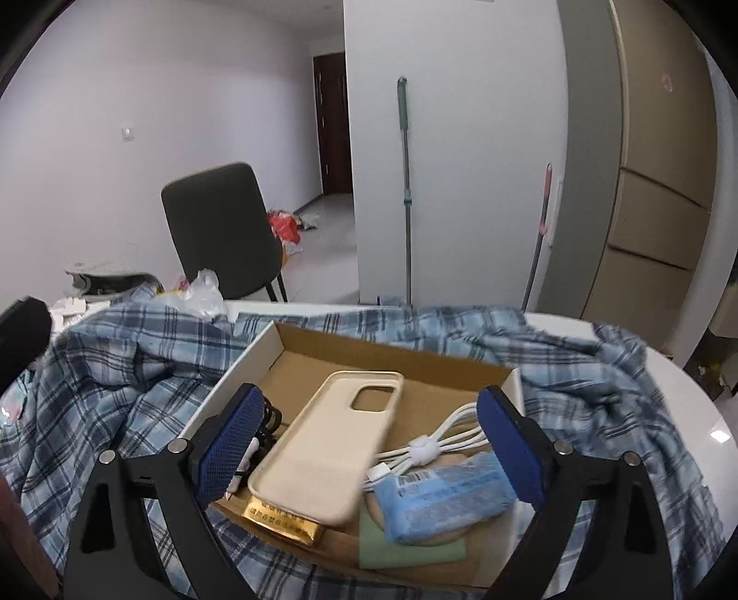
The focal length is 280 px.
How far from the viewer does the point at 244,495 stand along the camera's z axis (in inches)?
6.57

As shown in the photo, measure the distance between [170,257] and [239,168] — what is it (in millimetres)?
1189

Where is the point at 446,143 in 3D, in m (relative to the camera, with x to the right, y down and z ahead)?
(0.328, -0.683, 1.003)

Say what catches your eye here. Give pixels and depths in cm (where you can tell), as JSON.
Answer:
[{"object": "cream phone case", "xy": [332, 443], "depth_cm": 18.5}, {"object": "green cloth", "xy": [406, 549], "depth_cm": 13.3}, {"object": "box", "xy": [258, 356], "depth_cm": 26.2}, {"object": "plaid shirt", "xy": [139, 369], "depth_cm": 22.5}, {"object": "bundled white cable", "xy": [429, 450]}, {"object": "gold packet", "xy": [282, 519], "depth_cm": 14.1}]

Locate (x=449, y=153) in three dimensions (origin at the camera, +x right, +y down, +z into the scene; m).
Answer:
(0.342, -0.644, 1.024)

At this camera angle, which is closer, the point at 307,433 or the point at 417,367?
the point at 307,433

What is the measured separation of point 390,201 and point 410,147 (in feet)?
0.874

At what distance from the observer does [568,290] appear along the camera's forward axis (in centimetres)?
93.3

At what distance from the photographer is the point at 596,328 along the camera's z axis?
0.312 meters

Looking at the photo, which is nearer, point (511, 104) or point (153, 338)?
point (153, 338)

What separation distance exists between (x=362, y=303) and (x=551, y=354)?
133.0cm

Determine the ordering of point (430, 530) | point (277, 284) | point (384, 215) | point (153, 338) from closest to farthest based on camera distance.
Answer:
point (430, 530) → point (153, 338) → point (384, 215) → point (277, 284)

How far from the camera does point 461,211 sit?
1.152 meters

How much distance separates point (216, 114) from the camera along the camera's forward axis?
1.612 metres

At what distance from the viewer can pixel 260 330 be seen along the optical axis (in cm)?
32.0

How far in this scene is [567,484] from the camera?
4.9 centimetres

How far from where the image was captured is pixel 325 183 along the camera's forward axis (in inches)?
150.23

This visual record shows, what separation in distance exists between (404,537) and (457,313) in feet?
0.941
